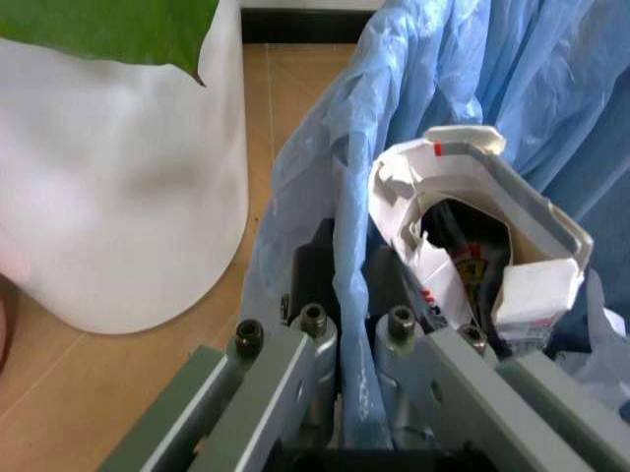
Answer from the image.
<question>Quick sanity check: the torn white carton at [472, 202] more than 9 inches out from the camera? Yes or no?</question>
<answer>no</answer>
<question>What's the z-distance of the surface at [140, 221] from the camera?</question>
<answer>Maybe 12.8 inches.</answer>
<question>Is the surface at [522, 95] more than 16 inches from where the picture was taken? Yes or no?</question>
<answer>no</answer>
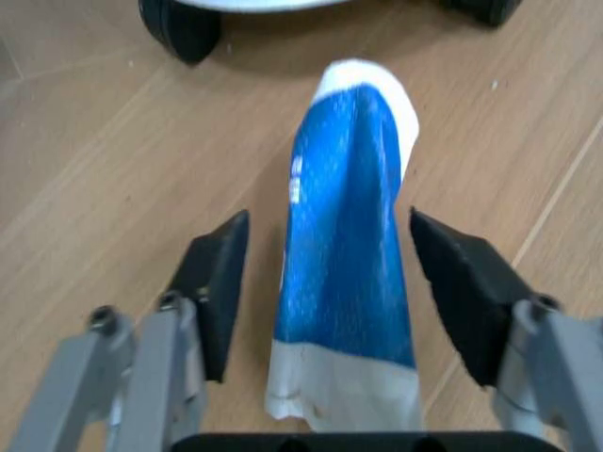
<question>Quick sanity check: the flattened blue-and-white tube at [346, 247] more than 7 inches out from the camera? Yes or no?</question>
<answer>no</answer>
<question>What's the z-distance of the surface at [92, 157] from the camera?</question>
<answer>Maybe 10.5 inches.</answer>
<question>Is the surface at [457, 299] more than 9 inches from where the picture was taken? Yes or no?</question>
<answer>no</answer>
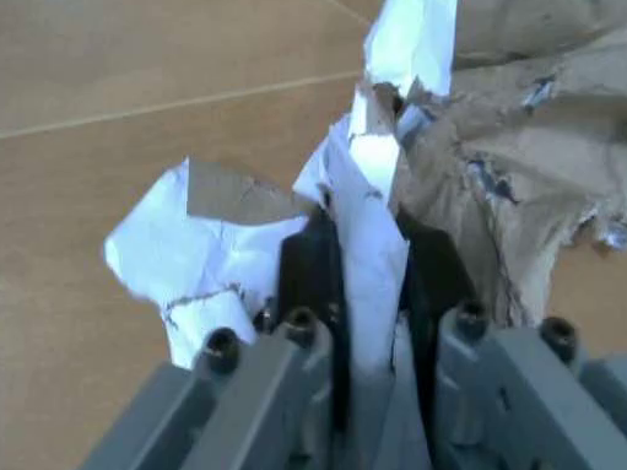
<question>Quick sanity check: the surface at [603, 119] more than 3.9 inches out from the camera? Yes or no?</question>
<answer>yes</answer>
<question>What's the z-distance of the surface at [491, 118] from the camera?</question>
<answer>Maybe 5.4 inches.</answer>
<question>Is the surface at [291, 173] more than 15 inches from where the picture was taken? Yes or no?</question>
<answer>no</answer>
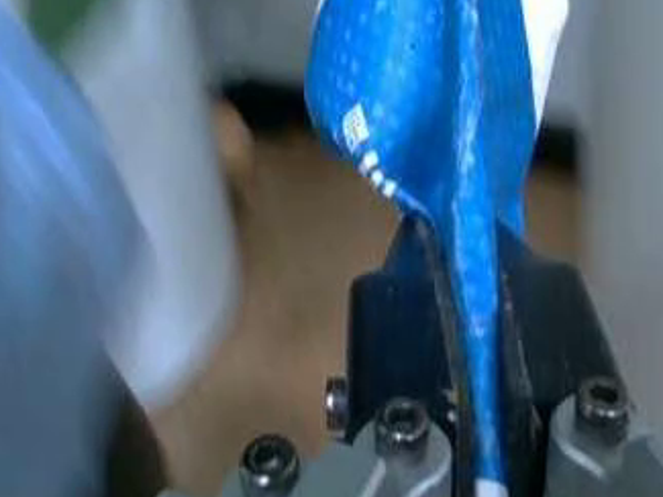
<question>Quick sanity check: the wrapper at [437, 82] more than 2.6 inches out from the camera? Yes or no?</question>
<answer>yes</answer>
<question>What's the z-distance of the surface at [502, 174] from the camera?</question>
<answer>Maybe 5.1 inches.</answer>
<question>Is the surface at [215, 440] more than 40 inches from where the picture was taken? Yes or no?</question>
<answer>no</answer>
